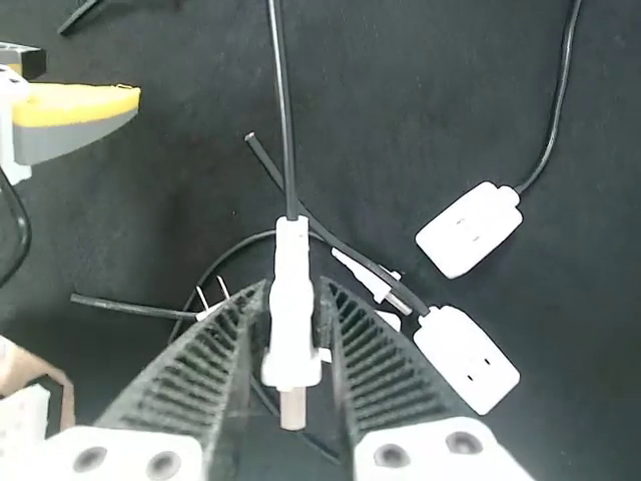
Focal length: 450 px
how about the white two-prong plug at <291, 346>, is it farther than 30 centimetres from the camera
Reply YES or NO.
NO.

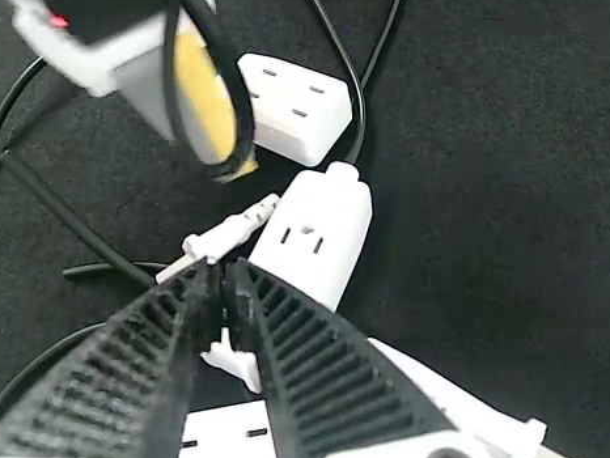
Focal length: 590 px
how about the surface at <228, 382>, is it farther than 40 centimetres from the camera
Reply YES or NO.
NO.

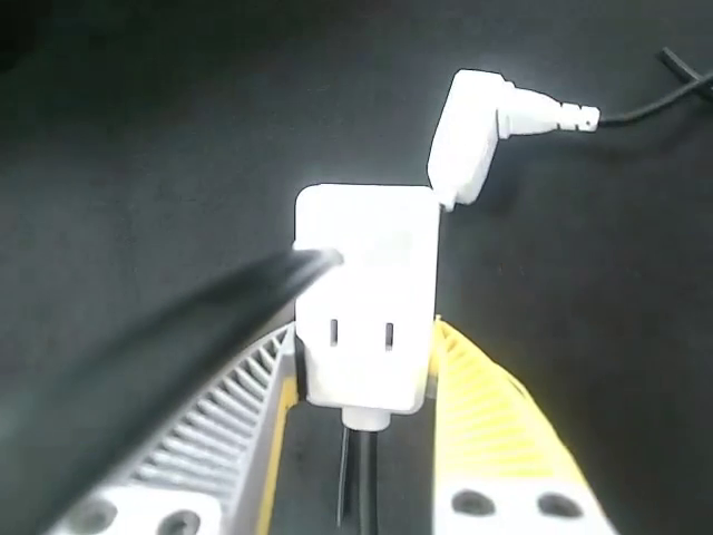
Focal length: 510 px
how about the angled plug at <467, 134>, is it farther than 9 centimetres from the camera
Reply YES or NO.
YES.

